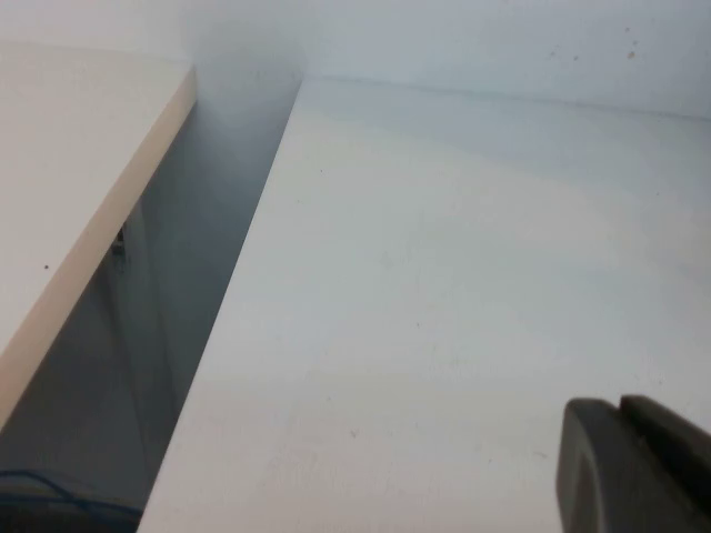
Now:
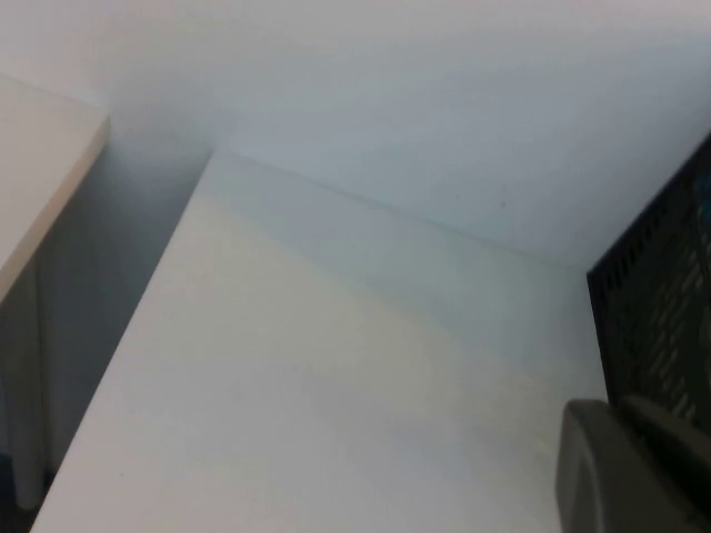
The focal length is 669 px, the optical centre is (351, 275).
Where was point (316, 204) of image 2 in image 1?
[420, 106]
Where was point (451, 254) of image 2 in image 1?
[584, 126]
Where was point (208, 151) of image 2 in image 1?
[297, 81]
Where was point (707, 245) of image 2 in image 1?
out of view
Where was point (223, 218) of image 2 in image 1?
[327, 127]
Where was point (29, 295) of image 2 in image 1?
[146, 297]
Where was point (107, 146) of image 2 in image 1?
[196, 102]
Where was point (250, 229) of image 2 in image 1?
[357, 133]
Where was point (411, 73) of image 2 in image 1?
out of view
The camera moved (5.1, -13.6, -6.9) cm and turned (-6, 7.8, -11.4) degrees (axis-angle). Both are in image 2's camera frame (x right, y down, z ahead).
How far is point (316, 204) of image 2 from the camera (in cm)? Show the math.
Match in image 1: (420, 106)
Lens distortion: small
Without the rotation = (420, 106) rotated by (6, -7.8, 11.4) degrees = (370, 40)
Shift in y = 40 - 204 = -164 px
Pixels from centre = 40 - 275 = -235 px
Depth = (focal length * move down - pixels from centre * move ahead) / shift = (669 * (-13.6) - (-235) * (-6.9)) / (-164) = (-9098.4 - 1621.5) / (-164) = -10719.9 / (-164) = 65.4 cm
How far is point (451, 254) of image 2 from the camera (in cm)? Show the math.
Match in image 1: (584, 126)
Lens distortion: small
Without the rotation = (584, 126) rotated by (6, -7.8, 11.4) degrees = (522, 98)
Shift in y = 98 - 254 = -156 px
Pixels from centre = 98 - 275 = -177 px
Depth = (focal length * move down - pixels from centre * move ahead) / shift = (669 * (-13.6) - (-177) * (-6.9)) / (-156) = (-9098.4 - 1221.3) / (-156) = -10319.7 / (-156) = 66.2 cm
